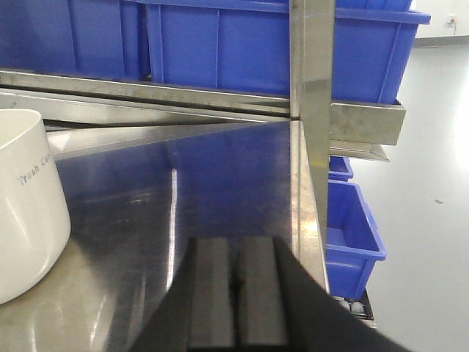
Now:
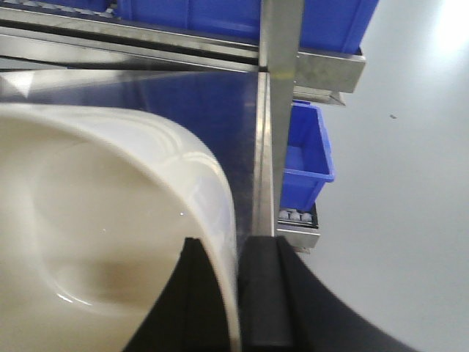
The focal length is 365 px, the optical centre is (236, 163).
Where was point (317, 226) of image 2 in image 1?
[372, 318]
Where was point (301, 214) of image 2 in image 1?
[350, 304]
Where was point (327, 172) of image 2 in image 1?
[377, 249]
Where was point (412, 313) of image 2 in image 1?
out of view
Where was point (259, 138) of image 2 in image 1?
[295, 173]
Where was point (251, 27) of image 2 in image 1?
[281, 85]
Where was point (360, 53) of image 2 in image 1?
[399, 103]
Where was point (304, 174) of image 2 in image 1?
[350, 250]
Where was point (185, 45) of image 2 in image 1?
[216, 103]
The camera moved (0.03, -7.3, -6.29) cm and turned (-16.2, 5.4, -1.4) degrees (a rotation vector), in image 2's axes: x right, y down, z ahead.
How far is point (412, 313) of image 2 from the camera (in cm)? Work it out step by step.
In image 1: out of view, so can't triangulate
Depth by eye ≈ 104.0 cm
